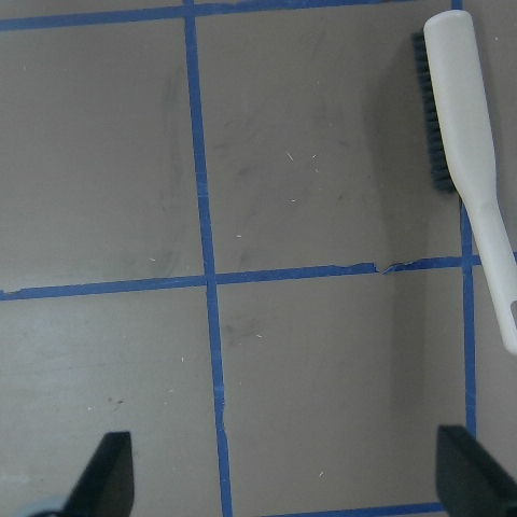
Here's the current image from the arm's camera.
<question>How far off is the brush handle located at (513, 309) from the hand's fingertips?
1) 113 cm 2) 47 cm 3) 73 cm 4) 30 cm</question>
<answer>4) 30 cm</answer>
